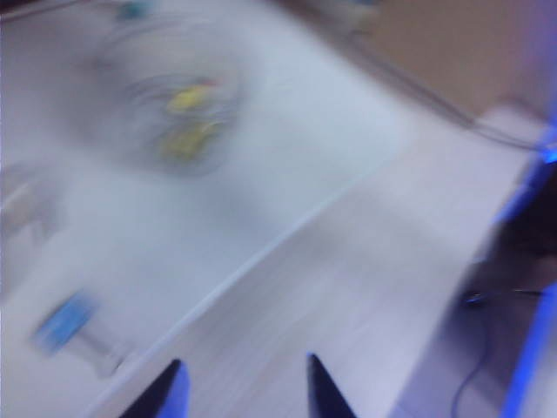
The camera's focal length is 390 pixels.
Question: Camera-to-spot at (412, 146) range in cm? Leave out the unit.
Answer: 47.9

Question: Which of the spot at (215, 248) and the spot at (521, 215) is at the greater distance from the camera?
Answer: spot at (521, 215)

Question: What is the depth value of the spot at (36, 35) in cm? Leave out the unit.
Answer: 33.5

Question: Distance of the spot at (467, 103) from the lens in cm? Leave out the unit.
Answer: 49.8

